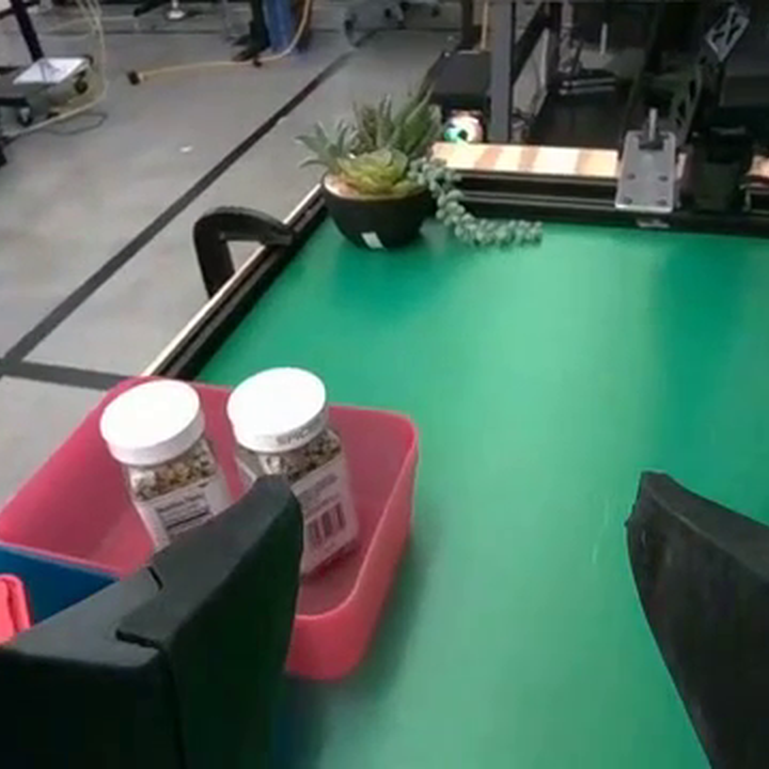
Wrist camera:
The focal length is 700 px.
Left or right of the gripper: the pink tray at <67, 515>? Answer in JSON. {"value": "left"}
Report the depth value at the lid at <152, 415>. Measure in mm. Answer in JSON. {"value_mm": 330}
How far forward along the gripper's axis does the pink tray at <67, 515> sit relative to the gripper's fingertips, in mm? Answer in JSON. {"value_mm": 227}
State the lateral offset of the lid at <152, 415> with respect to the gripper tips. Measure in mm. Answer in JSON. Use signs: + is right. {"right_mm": -128}
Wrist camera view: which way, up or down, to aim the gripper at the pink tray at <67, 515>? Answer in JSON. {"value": "down"}
